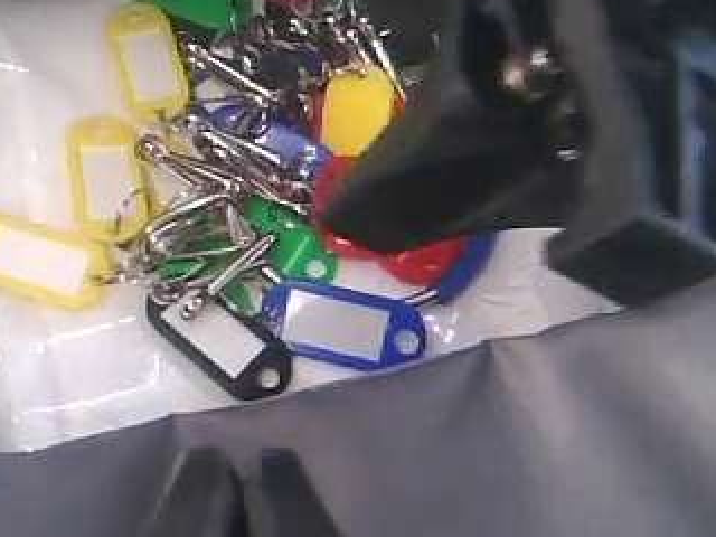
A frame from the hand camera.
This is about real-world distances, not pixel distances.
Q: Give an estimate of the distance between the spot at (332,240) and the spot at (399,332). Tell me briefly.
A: Best guess: 3.4 cm.
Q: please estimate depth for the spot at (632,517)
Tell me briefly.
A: Maybe 26.3 cm.
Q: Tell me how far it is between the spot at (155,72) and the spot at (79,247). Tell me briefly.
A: They're about 7.1 cm apart.
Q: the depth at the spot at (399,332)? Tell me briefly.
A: The depth is 32.3 cm.
